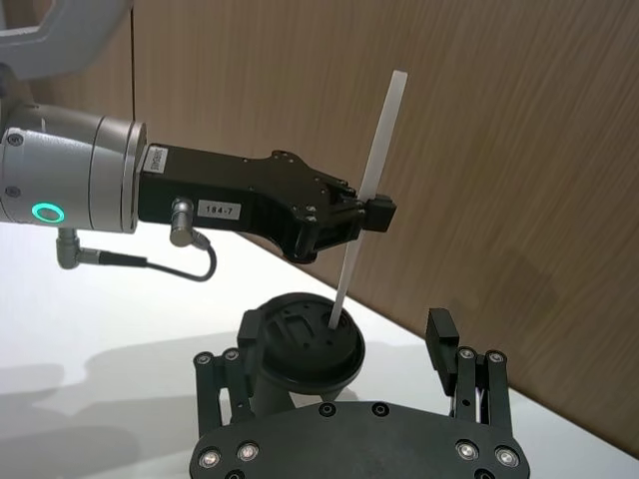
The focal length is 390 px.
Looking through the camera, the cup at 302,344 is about 254 millimetres away.
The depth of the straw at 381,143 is 202 millimetres.
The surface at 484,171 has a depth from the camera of 341 millimetres.
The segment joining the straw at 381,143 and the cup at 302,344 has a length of 136 millimetres.
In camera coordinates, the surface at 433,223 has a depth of 383 millimetres.
